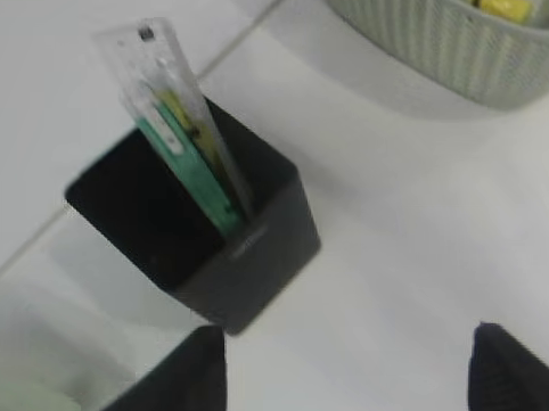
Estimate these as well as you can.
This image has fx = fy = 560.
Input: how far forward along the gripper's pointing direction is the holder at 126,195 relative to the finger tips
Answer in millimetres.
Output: approximately 141 mm
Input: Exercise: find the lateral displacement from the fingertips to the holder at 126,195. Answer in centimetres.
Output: left: 9.9 cm
